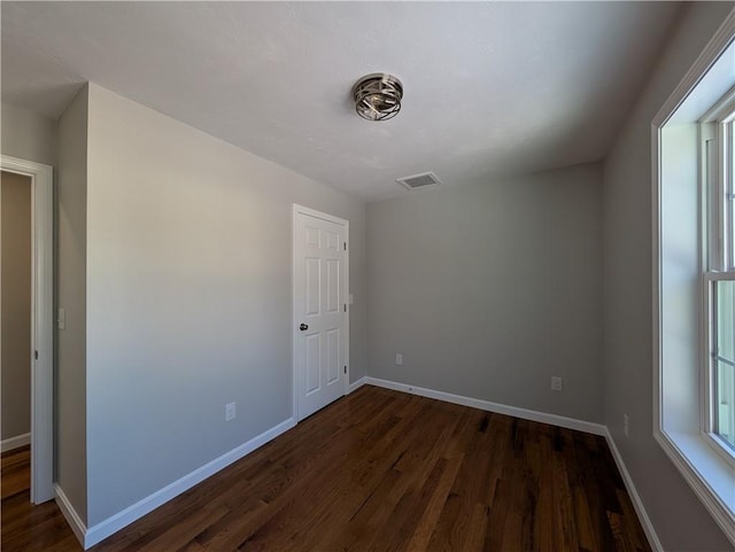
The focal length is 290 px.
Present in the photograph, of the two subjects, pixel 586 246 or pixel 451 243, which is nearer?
pixel 586 246

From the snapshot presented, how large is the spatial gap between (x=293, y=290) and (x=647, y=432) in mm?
2621

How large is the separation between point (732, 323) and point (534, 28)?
4.75ft

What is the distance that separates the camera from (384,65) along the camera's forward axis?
1411 mm

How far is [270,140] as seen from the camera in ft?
7.15

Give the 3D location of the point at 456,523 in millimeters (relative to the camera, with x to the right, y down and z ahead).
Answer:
(502, 1400, 1659)

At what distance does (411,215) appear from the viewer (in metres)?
3.55

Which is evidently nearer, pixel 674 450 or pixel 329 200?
pixel 674 450

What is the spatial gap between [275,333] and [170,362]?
0.86 metres

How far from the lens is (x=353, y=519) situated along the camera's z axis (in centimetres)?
170

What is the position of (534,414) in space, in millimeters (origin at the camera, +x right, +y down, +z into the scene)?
(1607, 1337, 2828)

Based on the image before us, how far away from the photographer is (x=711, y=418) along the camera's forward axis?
1.29 metres

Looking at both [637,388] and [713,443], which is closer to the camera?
[713,443]

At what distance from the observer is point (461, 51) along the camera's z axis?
1324 mm

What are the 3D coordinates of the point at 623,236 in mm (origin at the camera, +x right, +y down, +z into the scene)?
(1721, -263, 1980)

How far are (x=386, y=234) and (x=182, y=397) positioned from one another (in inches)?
105

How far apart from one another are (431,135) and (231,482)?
2795 millimetres

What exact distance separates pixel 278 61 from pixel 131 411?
80.7 inches

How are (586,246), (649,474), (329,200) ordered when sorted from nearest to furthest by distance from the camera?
(649,474) < (586,246) < (329,200)

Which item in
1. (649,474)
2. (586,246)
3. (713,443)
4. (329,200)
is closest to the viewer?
(713,443)

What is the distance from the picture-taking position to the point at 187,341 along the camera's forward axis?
1.97 metres

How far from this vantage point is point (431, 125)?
1.96m

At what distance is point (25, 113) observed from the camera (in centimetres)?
174
